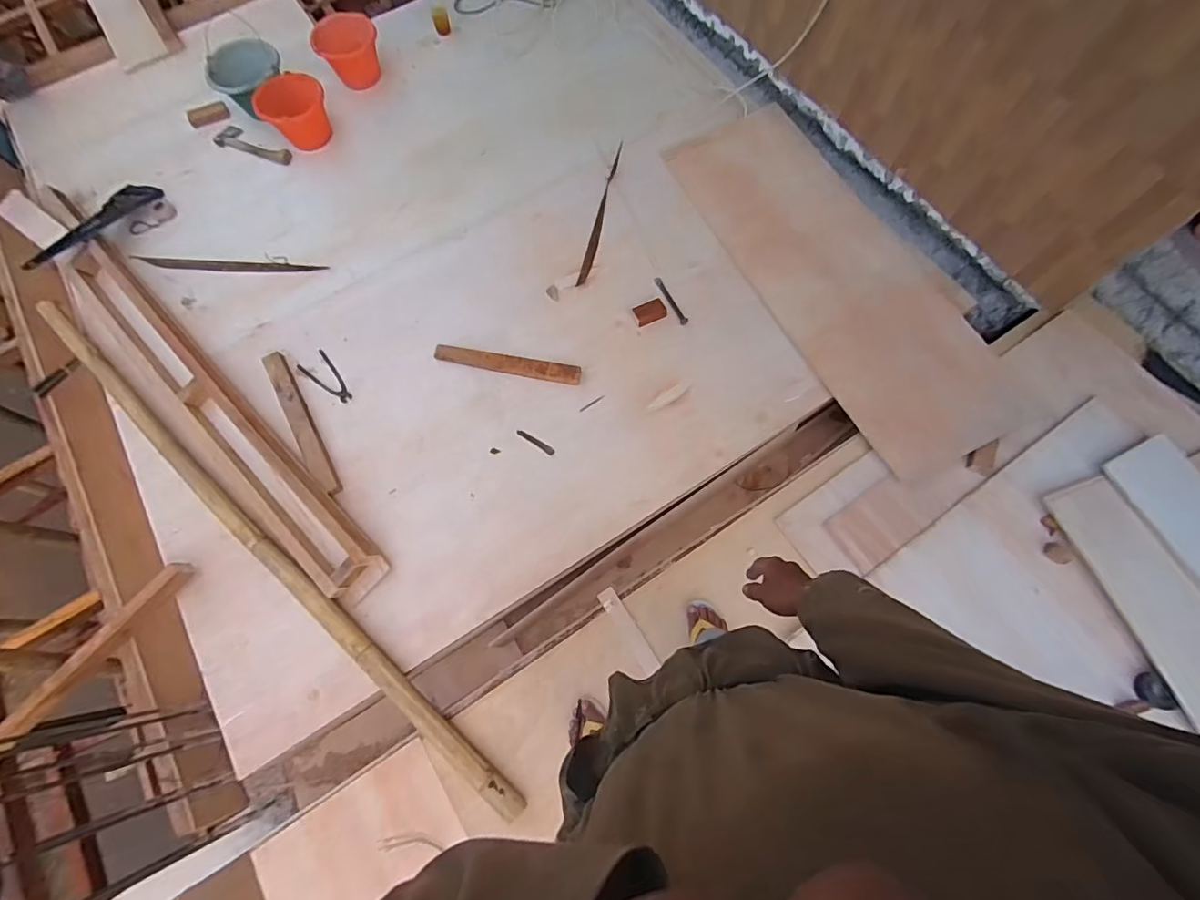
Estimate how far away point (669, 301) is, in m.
1.714
